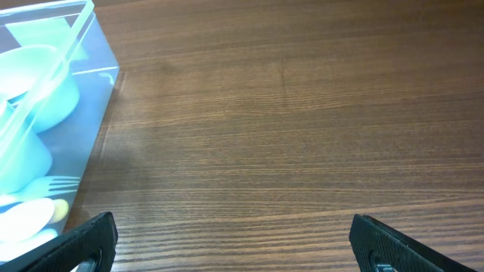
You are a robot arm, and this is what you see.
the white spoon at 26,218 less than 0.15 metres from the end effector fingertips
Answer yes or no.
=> No.
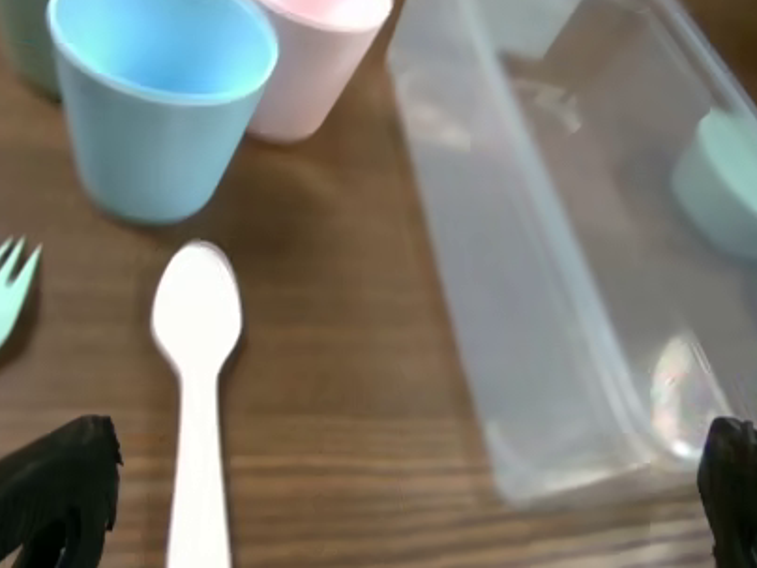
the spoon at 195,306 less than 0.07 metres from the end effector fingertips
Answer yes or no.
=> No.
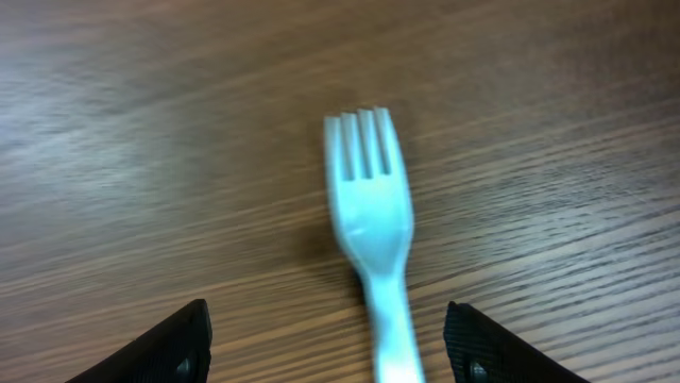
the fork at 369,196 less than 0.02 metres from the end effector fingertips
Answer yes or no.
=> No.
